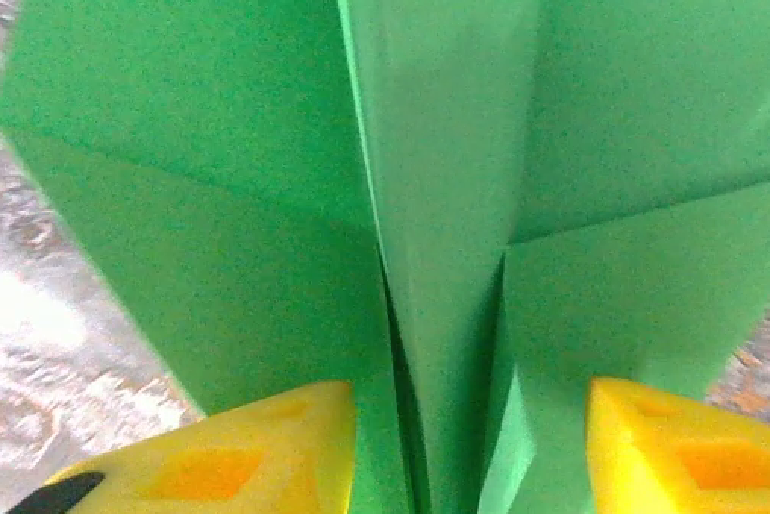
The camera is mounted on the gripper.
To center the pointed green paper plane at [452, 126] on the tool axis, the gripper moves 0.1 inches to the left and 1.7 inches up.
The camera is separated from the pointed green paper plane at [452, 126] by 3.3 inches.
